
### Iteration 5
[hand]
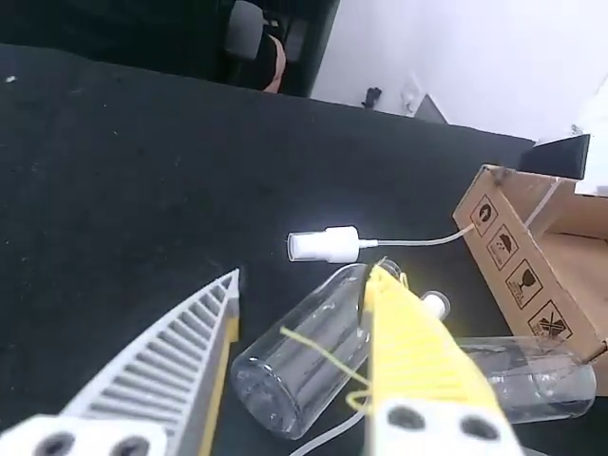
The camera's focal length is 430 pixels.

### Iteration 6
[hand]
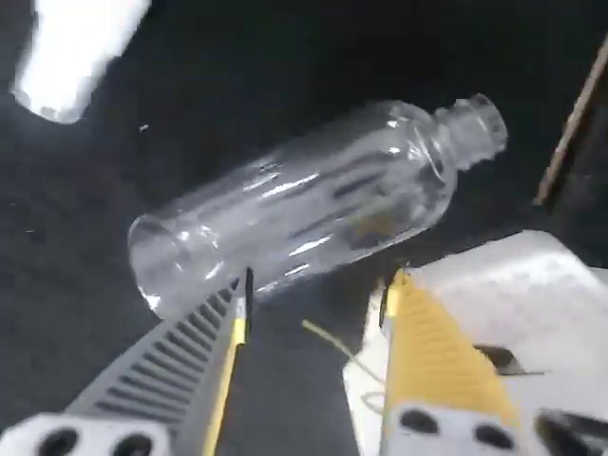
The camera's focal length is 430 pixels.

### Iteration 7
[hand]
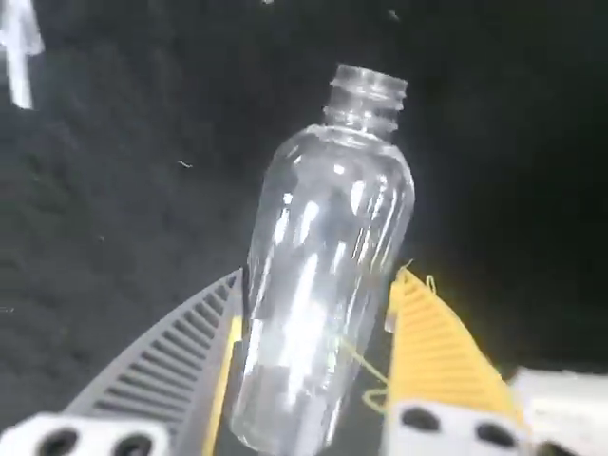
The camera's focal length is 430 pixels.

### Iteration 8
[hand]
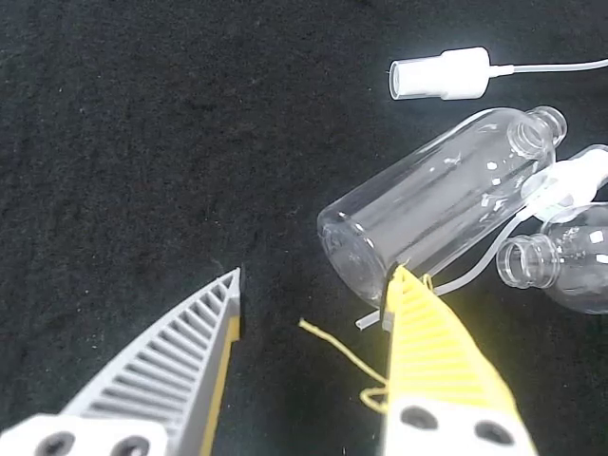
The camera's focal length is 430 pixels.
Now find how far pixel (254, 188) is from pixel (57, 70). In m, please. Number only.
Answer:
0.113
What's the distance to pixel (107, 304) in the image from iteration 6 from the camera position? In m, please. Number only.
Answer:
0.172
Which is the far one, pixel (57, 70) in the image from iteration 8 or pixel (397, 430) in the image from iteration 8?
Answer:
pixel (57, 70) in the image from iteration 8
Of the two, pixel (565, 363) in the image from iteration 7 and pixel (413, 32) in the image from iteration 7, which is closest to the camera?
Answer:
pixel (413, 32) in the image from iteration 7
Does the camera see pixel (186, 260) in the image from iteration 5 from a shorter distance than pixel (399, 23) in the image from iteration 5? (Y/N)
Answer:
Y
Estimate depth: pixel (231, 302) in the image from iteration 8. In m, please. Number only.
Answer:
0.117
